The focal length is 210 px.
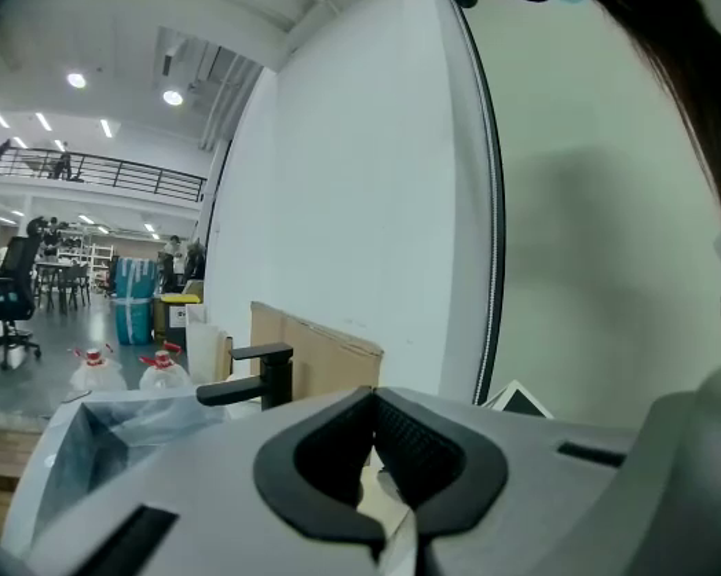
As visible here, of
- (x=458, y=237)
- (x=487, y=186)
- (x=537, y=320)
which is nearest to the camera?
(x=458, y=237)

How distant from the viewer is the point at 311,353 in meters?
0.393

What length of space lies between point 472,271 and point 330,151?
42.8cm

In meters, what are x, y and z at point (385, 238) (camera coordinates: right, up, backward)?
(0.038, 0.075, -0.304)

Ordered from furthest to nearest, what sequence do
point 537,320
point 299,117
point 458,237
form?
point 299,117, point 537,320, point 458,237

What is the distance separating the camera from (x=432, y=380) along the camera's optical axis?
22.7cm

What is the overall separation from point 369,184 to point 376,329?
24.8cm

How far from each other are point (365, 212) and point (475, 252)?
7.65 inches

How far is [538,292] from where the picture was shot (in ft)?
1.034

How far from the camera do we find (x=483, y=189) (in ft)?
1.091

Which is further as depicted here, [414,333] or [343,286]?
[343,286]

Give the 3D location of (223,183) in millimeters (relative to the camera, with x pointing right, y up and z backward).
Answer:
(-1353, 1020, -1716)

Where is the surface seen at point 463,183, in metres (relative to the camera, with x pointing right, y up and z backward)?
(0.135, 0.140, -0.239)

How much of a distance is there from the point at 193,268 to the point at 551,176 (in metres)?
4.802

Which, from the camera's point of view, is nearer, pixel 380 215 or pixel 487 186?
pixel 380 215

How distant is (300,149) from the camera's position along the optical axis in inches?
23.32

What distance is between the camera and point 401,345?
0.264 meters

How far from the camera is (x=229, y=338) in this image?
3.165ft

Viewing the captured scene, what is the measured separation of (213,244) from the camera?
1656 mm

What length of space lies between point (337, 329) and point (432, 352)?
0.626 feet

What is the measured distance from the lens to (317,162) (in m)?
0.493

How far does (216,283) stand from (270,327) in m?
1.185

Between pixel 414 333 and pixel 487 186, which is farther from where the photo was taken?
pixel 487 186
